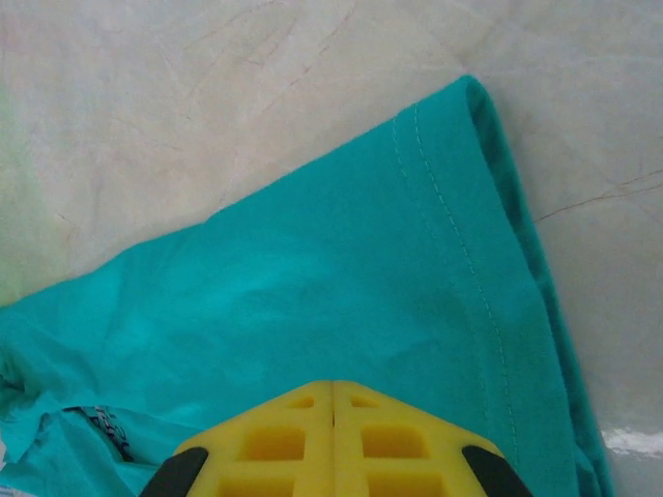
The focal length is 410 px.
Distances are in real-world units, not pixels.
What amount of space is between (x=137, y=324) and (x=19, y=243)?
0.666 ft

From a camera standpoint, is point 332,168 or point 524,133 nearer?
point 524,133

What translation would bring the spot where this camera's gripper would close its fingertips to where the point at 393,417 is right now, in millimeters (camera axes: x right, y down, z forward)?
(10, -5, -20)

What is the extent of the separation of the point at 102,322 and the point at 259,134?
0.170 metres

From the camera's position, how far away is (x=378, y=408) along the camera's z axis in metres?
0.076

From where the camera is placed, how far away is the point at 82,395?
28.3 centimetres

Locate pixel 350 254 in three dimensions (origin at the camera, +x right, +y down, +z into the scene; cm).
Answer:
(0.7, 0.1, 12.5)

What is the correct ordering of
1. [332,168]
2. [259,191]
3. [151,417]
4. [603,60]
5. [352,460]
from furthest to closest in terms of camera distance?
[151,417] → [259,191] → [332,168] → [603,60] → [352,460]

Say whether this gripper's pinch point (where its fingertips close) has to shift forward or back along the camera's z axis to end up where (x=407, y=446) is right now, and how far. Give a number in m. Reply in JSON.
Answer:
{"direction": "back", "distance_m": 0.020}

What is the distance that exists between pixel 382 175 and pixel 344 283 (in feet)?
0.123

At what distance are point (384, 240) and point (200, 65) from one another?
10.3 centimetres

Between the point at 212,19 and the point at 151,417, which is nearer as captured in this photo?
the point at 212,19

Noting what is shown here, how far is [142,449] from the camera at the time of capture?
10.18 inches

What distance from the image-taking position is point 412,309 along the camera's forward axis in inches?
4.63

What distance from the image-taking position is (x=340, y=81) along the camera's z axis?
0.400ft

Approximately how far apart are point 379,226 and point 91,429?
28.7cm

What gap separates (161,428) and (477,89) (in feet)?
0.773

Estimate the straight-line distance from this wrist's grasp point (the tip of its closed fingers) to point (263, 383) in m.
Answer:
0.081

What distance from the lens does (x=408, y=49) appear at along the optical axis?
108 millimetres

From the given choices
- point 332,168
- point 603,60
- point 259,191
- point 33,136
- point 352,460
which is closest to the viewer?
point 352,460

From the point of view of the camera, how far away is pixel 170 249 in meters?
0.182

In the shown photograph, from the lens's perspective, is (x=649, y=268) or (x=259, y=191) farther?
(x=259, y=191)

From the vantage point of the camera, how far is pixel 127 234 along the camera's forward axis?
220mm

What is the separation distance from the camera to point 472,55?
99 millimetres

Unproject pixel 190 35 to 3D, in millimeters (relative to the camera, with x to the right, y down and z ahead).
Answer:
(-53, -83, 156)

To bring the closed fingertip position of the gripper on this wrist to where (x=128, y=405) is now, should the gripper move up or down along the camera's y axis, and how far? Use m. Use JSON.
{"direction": "down", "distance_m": 0.059}

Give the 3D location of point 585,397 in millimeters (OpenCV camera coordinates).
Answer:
(63, 36, 98)
